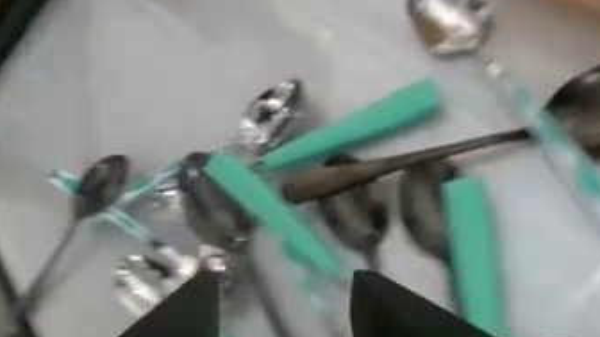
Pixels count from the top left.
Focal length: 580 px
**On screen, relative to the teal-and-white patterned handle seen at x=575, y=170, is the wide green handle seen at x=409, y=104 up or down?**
up

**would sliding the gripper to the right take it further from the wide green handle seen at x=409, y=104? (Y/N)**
N

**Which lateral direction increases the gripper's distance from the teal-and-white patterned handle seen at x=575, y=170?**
left

